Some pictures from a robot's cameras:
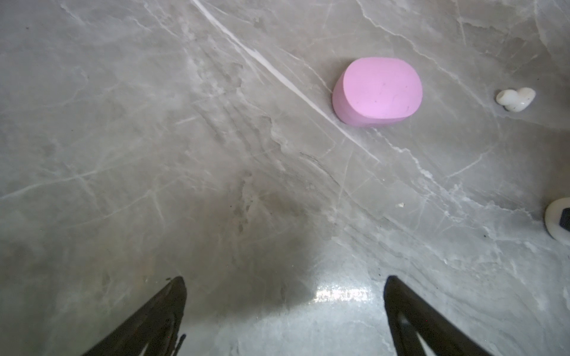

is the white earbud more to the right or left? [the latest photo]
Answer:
Right.
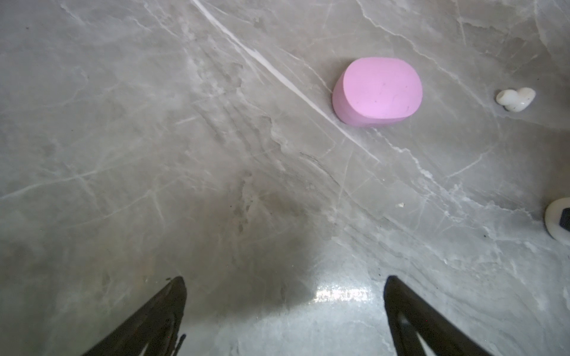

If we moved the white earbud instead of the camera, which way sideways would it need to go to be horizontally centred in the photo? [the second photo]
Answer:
Left.
